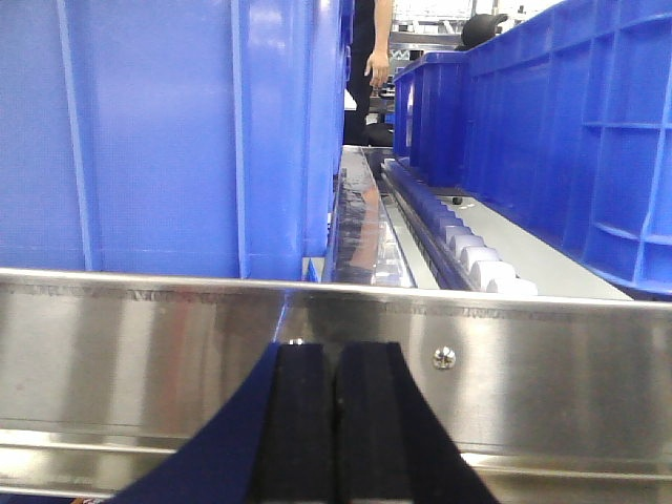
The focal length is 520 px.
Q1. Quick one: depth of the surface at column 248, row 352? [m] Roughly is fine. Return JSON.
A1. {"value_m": 0.23}

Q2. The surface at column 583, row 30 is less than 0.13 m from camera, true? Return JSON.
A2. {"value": false}

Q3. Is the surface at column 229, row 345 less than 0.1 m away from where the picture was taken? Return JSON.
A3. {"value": false}

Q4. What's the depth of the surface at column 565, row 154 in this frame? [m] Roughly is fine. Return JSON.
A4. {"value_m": 0.32}

